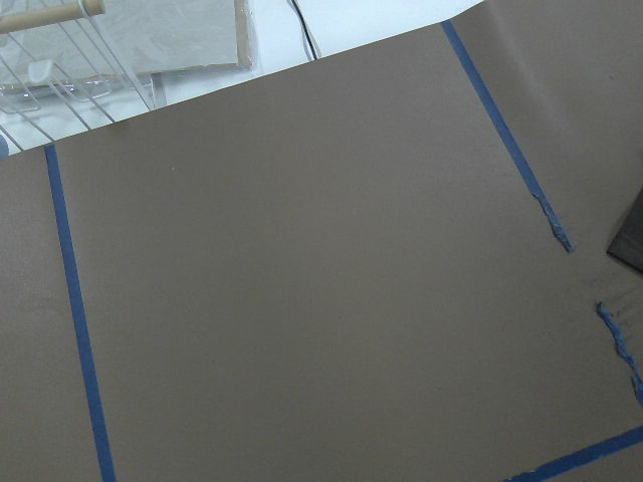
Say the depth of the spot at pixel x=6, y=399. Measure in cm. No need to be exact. 37 centimetres
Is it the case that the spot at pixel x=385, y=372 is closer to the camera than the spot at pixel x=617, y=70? yes
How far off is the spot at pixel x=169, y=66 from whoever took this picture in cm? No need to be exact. 56 centimetres
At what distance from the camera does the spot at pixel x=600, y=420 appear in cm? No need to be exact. 35 centimetres
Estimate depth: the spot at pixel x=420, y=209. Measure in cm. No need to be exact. 41 centimetres
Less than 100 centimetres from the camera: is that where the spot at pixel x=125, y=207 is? yes
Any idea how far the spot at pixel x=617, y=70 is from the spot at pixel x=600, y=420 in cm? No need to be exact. 32 centimetres
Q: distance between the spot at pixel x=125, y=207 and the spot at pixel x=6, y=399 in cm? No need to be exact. 18 centimetres
